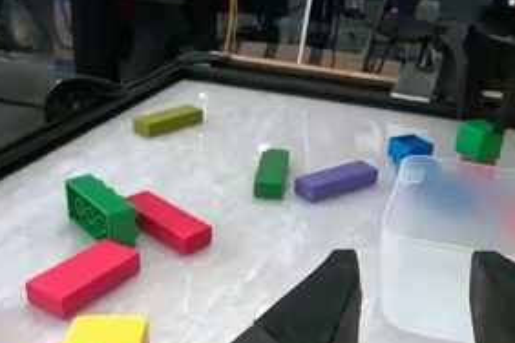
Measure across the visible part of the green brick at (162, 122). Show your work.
Actual size: about 7.2 cm
Endpoints: (134, 130), (201, 112)
Size in the image = sqrt((201 - 134)^2 + (130 - 112)^2) = 69 px
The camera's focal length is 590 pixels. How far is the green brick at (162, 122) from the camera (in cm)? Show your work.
Distance from the camera = focal length * actual size / size in the image = 590 * 7.2 / 69 = 61.6 cm
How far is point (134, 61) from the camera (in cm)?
209.0
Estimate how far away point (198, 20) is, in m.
2.084
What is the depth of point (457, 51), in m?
0.528
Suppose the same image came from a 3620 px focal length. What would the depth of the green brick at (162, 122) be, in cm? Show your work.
Distance from the camera = focal length * actual size / size in the image = 3620 * 7.2 / 69 = 377.7 cm
